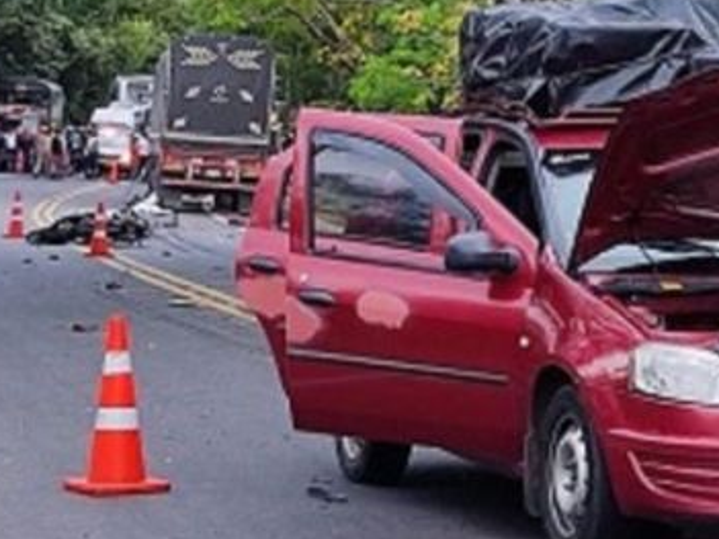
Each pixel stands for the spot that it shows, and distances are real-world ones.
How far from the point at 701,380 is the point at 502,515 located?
228 cm

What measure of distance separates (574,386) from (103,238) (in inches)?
869

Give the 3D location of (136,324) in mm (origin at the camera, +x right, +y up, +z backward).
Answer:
(-1928, -476, -21123)

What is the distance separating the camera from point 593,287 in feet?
30.5

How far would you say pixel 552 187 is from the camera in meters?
10.0

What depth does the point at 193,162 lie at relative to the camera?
44591 millimetres

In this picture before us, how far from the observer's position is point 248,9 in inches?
1735

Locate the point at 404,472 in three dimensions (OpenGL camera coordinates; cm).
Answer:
(22, -97, -1178)

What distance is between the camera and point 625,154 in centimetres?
921

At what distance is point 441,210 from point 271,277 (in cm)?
130

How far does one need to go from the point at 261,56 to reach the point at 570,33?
33497 millimetres

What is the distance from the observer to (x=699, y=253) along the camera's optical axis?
31.8 feet

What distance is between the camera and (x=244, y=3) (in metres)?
43.2

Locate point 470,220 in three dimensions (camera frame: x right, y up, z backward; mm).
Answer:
(457, 203, -10081)

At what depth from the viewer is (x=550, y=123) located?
1036cm

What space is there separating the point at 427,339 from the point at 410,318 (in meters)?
0.13

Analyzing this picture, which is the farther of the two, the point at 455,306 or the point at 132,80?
the point at 132,80

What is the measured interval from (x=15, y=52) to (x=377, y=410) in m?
70.5

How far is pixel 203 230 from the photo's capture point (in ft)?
126
